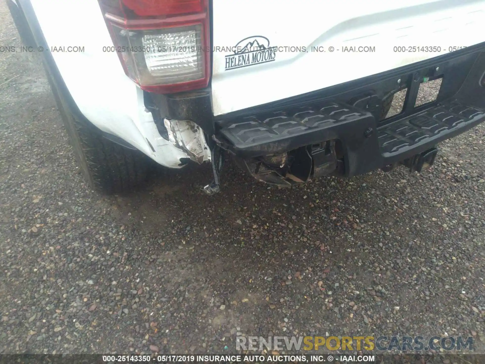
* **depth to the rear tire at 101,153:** 1.477 metres.
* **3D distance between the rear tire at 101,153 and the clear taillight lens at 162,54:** 0.611 metres.
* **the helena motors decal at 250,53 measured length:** 0.117 metres.
